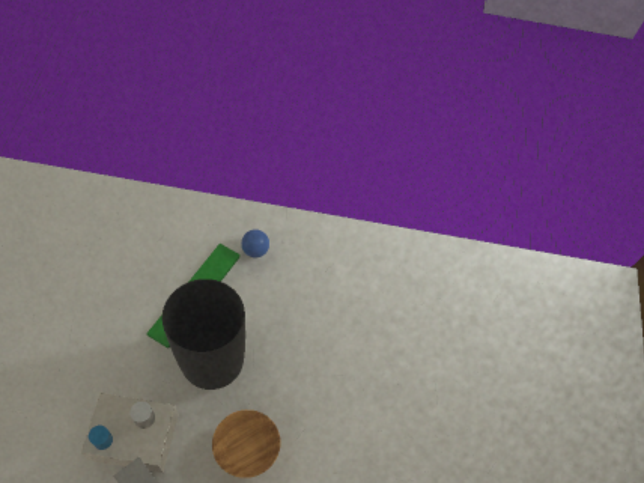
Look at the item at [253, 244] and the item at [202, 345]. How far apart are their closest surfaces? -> 11.1 cm.
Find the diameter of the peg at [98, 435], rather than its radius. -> 2.2 cm.
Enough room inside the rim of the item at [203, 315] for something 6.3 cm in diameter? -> Yep.
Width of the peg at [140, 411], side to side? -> 2.4 cm.
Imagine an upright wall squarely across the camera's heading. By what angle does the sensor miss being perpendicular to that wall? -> 32 degrees.
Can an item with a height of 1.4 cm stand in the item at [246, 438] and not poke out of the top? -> Yep.
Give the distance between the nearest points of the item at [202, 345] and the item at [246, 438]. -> 4.2 cm.
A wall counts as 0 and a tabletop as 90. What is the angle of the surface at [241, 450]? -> 90 degrees.
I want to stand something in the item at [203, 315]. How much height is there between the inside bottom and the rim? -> 13.6 cm.
